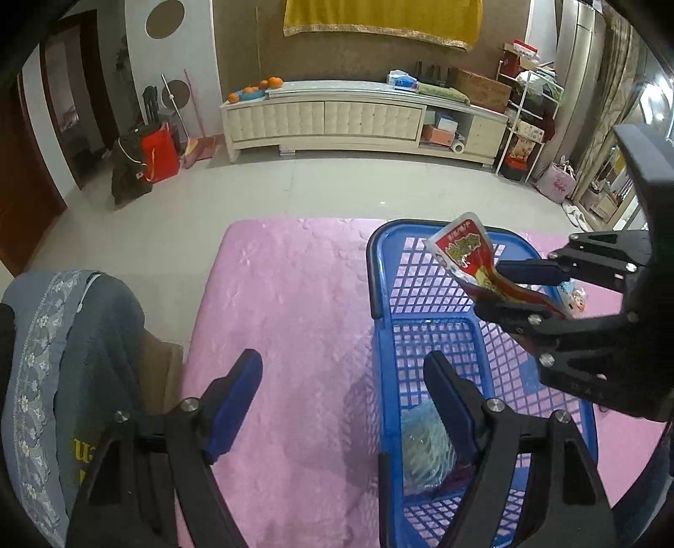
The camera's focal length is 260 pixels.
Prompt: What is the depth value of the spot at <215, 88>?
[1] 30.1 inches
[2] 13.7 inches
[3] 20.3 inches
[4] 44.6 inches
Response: 4

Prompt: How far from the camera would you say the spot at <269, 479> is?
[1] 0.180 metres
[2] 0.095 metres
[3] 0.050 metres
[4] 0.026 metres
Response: 1

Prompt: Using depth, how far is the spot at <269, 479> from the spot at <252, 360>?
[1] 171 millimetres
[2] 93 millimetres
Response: 1

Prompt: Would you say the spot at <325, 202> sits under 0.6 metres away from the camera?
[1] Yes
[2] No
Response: 2

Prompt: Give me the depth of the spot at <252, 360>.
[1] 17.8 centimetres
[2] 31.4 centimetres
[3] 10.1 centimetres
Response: 3

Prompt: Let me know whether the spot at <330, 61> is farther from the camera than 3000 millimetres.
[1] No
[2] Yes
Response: 1

